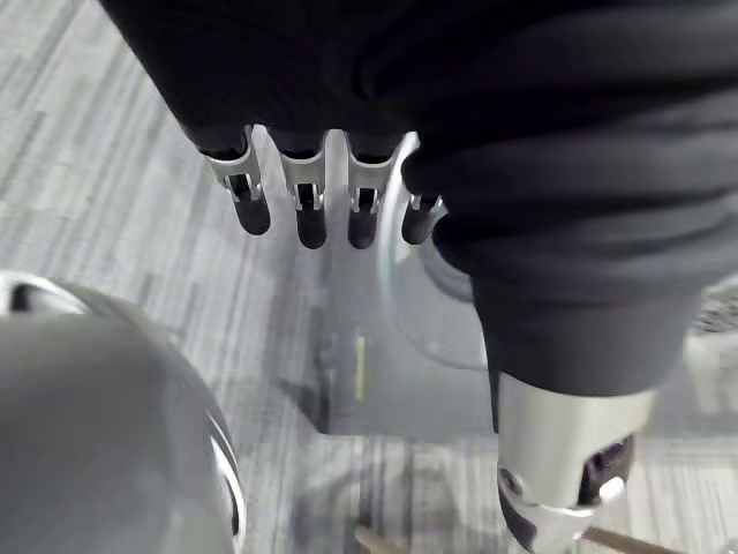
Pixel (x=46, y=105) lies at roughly 57.6 cm from the camera.
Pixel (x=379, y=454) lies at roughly 58.5 cm from the camera.
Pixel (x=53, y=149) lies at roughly 55.8 cm from the camera.
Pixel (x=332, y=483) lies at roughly 54.7 cm from the camera.
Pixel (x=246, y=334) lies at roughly 57.2 cm from the camera.
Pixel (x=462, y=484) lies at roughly 62.1 cm from the camera.
